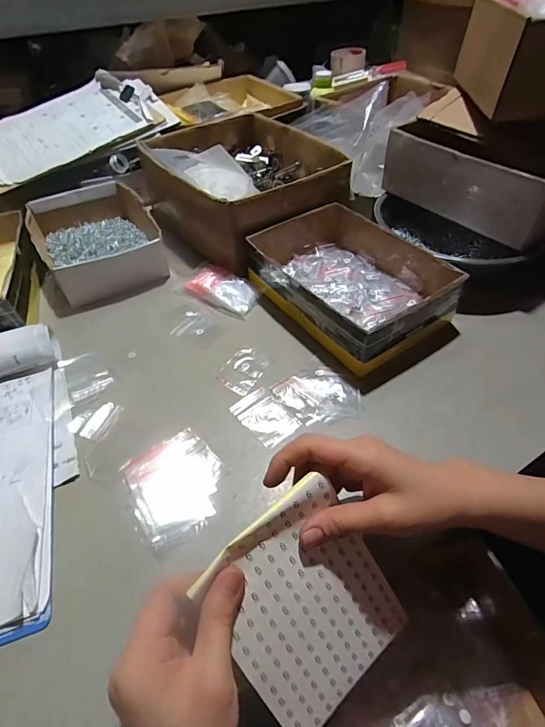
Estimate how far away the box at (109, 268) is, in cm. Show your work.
Endpoints: (41, 260), (155, 221)
Physical size ≈ 19.8 cm
Size in the image = √((155 - 41)² + (260 - 221)²) = 120 px
Focal length ≈ 380 px
Distance = focal length · physical size / size in the image = 380 · 19.8 / 120 = 62.7 cm
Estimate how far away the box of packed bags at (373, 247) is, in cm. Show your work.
Endpoints: (256, 232), (425, 326)
Physical size ≈ 26.7 cm
Size in the image = √((425 - 256)² + (326 - 232)²) = 193 px
Distance = focal length · physical size / size in the image = 380 · 26.7 / 193 = 52.6 cm
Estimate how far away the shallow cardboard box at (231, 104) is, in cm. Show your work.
Endpoints: (168, 107), (300, 96)
Physical size ≈ 29.4 cm
Size in the image = √((300 - 168)² + (107 - 96)²) = 132 px
Distance = focal length · physical size / size in the image = 380 · 29.4 / 132 = 84.6 cm
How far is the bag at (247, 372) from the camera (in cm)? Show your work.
Endpoints: (257, 351), (229, 390)
Physical size ≈ 5.9 cm
Size in the image = √((257 - 229)² + (390 - 351)²) = 48 px
Distance = focal length · physical size / size in the image = 380 · 5.9 / 48 = 46.7 cm
